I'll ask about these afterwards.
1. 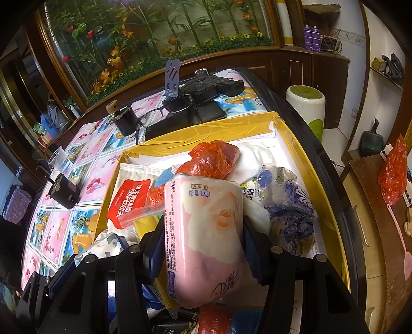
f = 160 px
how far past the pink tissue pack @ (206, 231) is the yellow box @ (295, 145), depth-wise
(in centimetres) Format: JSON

{"result_cm": 5.8}

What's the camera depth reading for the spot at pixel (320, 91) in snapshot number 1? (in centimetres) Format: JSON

{"result_cm": 84.4}

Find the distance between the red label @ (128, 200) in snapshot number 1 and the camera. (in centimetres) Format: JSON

{"result_cm": 16.4}

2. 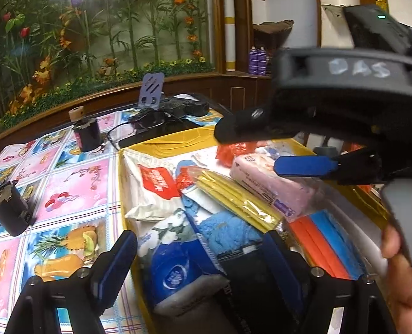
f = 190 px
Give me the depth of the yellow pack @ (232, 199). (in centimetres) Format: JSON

{"result_cm": 16.1}

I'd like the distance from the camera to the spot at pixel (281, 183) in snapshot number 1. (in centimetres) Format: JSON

{"result_cm": 11.4}

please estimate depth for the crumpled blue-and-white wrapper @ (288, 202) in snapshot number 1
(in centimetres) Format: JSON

{"result_cm": 10.2}

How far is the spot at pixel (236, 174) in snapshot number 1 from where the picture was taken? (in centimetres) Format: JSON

{"result_cm": 16.3}

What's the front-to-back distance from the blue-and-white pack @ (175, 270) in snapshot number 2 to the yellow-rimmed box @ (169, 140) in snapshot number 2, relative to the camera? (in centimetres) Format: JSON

{"result_cm": 16.1}

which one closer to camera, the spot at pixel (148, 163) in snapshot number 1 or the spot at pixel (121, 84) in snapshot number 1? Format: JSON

{"result": "spot at pixel (148, 163) in snapshot number 1"}

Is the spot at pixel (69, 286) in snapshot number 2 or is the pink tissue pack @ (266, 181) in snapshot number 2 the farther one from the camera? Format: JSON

{"result": "pink tissue pack @ (266, 181) in snapshot number 2"}

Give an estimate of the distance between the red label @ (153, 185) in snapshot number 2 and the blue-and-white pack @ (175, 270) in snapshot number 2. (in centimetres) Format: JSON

{"result_cm": 9.2}

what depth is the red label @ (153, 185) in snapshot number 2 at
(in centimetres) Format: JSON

{"result_cm": 18.3}

